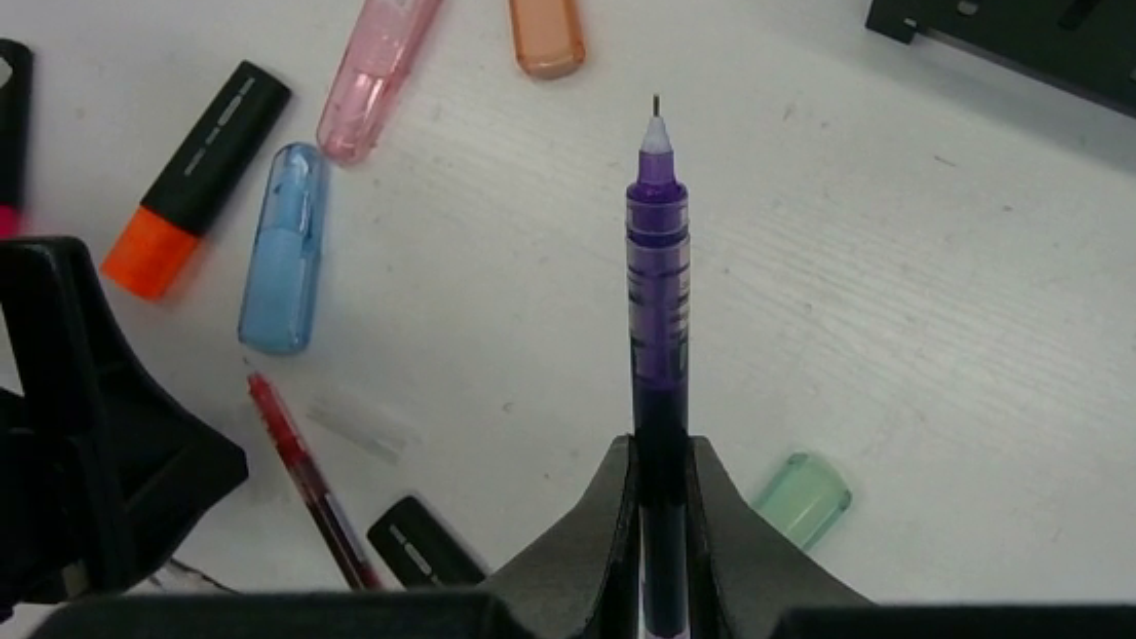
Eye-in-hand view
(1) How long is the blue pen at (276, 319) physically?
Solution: ~85 mm
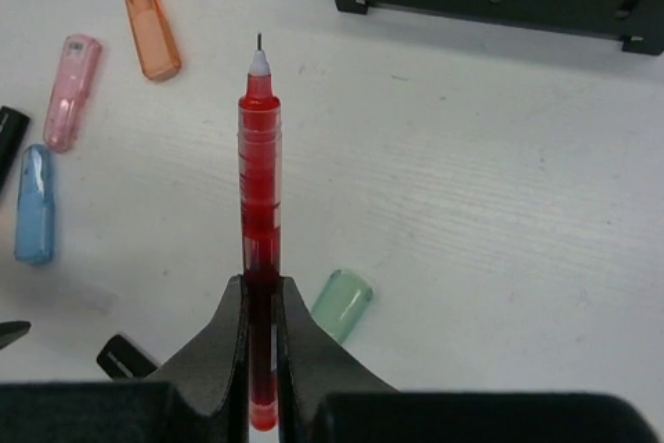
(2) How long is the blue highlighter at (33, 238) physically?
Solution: ~87 mm
